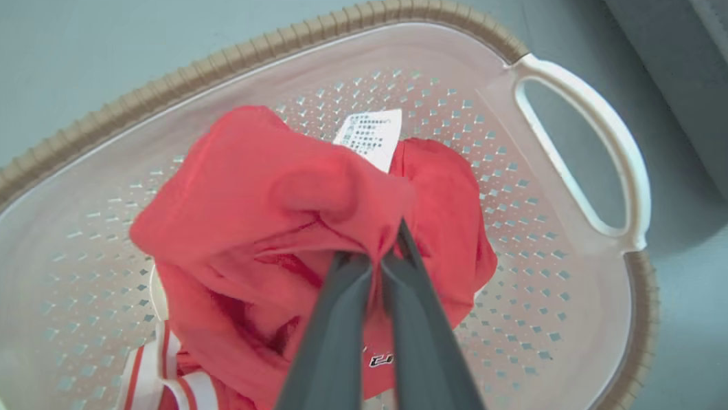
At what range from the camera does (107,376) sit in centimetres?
19.4

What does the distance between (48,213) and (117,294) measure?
83mm

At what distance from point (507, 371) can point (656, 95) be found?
0.372m

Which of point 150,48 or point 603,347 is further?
point 150,48

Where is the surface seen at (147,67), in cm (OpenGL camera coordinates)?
(-19.4, 12.3, -30.1)

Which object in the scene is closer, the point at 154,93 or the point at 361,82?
the point at 154,93

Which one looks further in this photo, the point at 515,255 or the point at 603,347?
the point at 515,255

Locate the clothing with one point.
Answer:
(269, 190)

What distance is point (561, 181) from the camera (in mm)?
179

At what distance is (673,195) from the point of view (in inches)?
13.30

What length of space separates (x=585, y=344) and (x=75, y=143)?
0.263 m

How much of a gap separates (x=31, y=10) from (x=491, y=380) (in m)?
0.479

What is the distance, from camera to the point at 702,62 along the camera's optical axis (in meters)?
0.244

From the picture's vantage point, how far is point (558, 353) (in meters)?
0.181

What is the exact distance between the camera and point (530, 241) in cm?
22.0

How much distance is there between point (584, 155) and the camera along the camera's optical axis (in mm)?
336

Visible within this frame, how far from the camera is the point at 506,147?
8.01 inches

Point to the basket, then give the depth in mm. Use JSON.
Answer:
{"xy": [220, 60], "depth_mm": 152}

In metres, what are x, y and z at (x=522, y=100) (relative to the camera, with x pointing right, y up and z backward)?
(0.088, 0.058, -0.177)
